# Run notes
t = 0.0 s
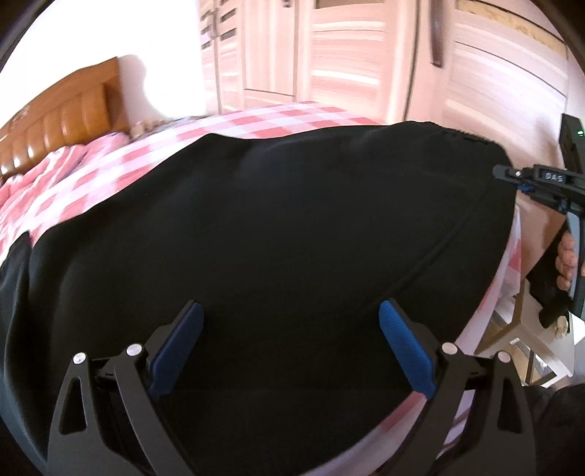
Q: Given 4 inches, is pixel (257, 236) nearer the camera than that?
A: nope
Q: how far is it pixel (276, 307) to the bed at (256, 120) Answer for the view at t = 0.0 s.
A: Around 16.3 inches.
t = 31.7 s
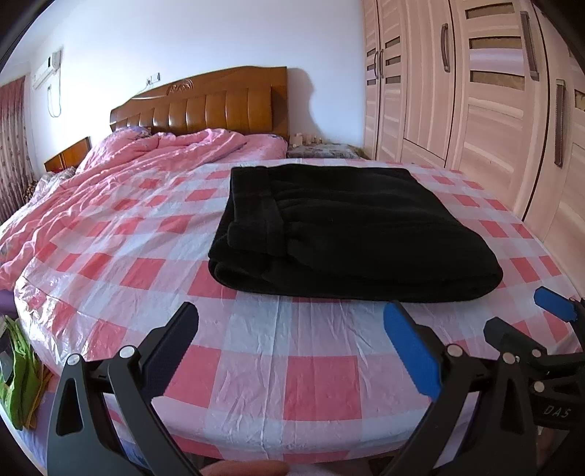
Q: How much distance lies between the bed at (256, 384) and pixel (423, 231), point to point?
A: My estimate is 7.3 inches.
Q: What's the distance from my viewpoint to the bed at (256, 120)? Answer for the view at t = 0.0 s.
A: Around 16.2 inches.
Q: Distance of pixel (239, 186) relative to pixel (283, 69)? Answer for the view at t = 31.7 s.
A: ~63.7 inches
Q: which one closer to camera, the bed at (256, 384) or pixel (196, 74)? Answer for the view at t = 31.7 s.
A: The bed at (256, 384) is closer to the camera.
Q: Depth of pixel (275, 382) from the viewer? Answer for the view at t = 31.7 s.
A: Close to 5.8 inches.
